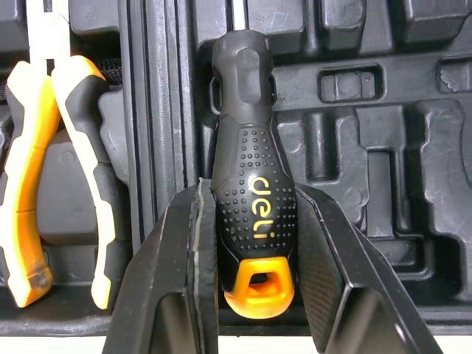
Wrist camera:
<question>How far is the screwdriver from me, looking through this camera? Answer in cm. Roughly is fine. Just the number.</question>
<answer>8</answer>
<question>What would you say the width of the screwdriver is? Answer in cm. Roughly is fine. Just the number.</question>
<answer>2</answer>
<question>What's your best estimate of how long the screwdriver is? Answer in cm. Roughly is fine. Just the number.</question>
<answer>8</answer>
